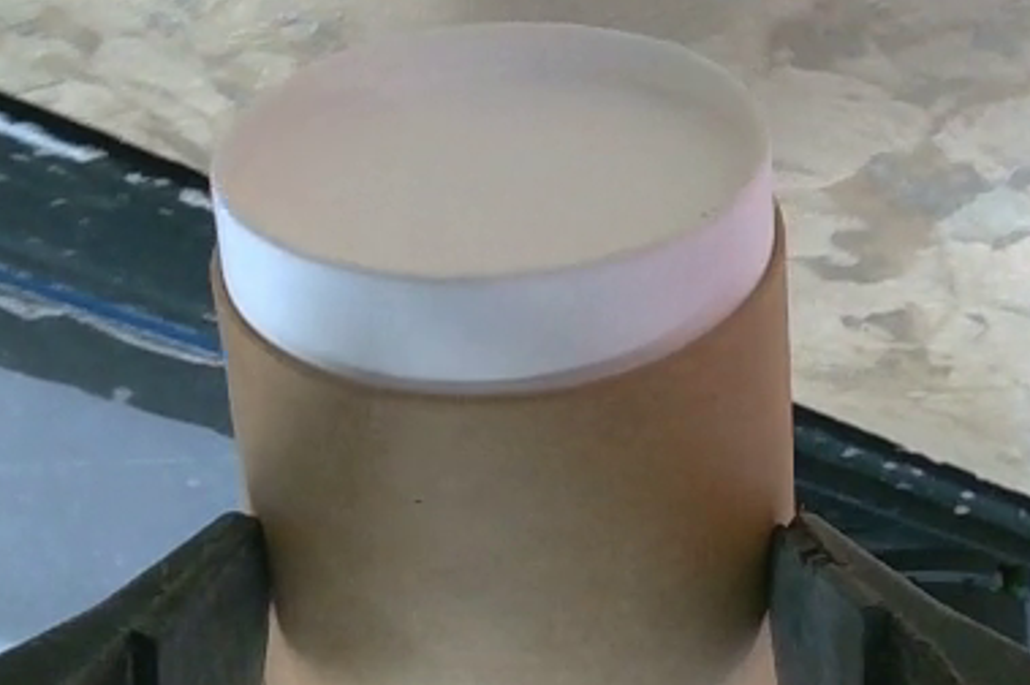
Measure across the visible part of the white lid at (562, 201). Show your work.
Physical size ≈ 5.6 cm
Edge pixels: (218, 221), (771, 190)
Size in pixels = √((771 − 218)² + (221 − 190)²) = 554 px
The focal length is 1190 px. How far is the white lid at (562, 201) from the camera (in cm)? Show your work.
Distance = focal length × physical size / size in pixels = 1190 × 5.6 / 554 = 12.0 cm
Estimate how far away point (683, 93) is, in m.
0.132
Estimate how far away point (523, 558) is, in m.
0.123
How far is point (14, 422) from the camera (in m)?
0.359
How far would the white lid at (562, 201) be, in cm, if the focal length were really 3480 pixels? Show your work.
Distance = focal length × physical size / size in pixels = 3480 × 5.6 / 554 = 35.2 cm
